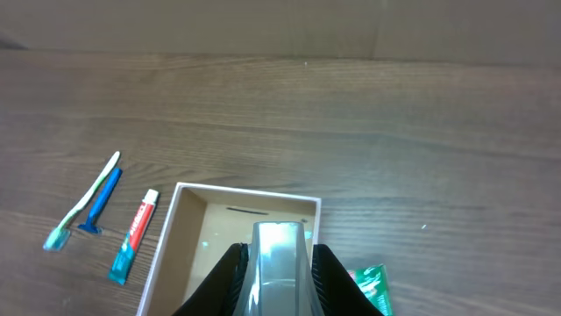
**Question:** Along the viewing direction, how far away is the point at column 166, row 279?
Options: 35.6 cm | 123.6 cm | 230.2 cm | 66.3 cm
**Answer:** 35.6 cm

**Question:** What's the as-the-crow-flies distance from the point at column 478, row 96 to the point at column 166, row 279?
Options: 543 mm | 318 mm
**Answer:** 543 mm

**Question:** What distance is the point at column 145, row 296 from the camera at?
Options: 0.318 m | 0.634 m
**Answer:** 0.318 m

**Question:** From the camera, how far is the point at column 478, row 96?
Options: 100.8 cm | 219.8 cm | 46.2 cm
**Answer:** 46.2 cm

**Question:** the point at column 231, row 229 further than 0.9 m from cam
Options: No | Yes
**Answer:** No

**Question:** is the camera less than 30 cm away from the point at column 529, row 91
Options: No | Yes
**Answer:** No

